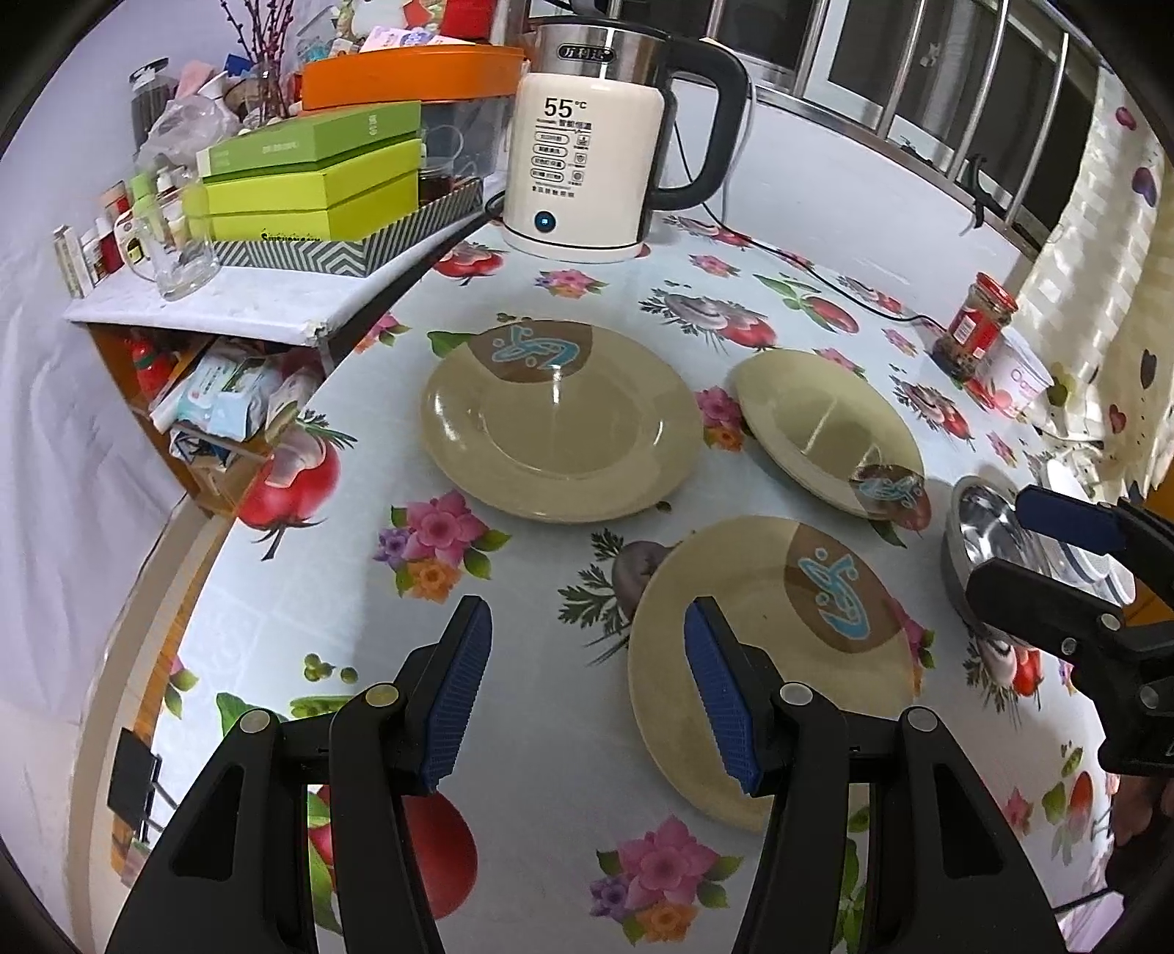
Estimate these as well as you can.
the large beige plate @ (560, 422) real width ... 14.8 cm.
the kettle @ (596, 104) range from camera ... 25.7 cm.
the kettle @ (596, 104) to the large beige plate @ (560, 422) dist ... 26.9 cm.
